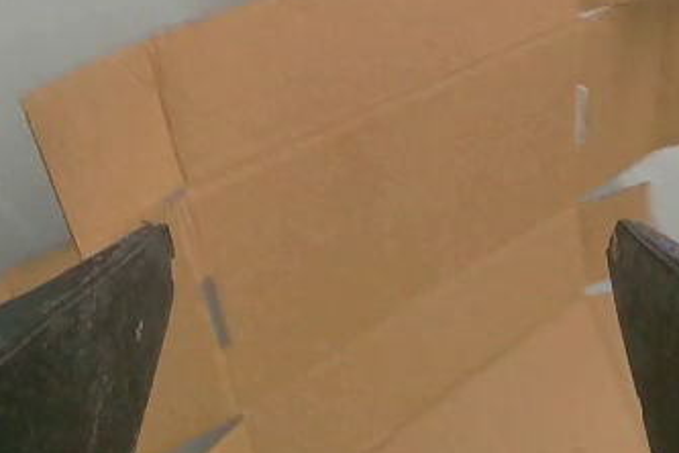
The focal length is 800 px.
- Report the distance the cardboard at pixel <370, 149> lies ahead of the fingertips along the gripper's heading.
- 8.9 centimetres
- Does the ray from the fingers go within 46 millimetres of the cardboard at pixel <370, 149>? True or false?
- false
